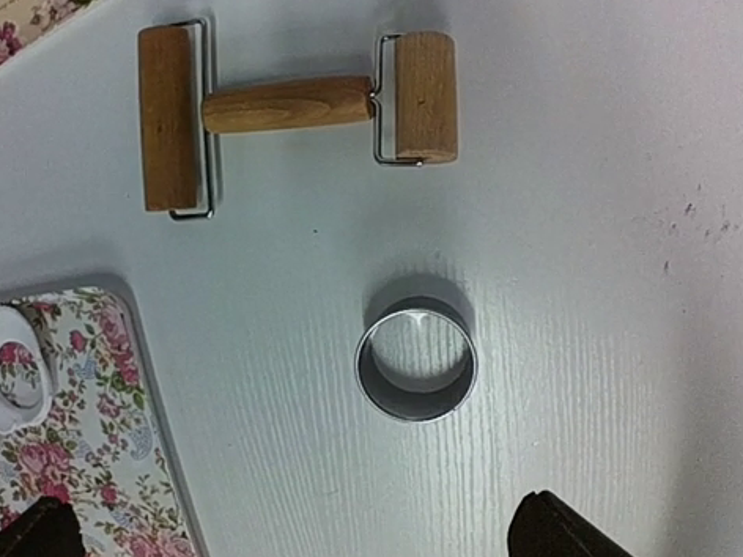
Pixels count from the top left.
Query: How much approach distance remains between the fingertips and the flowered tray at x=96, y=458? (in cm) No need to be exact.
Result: Roughly 20 cm
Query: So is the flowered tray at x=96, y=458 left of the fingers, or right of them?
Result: Left
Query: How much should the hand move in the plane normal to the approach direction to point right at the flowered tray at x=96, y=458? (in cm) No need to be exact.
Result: Left by 15 cm and down by 21 cm
